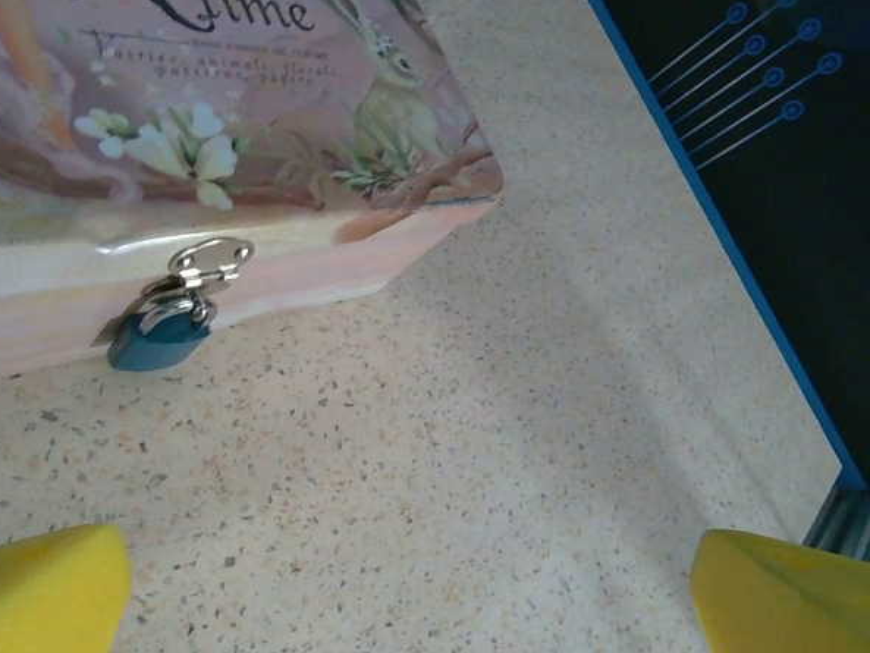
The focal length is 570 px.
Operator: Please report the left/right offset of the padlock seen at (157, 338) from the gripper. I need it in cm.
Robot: From here, 7.5 cm to the left.
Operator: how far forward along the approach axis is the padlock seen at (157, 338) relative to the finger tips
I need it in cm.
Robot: 8.3 cm along the approach axis.
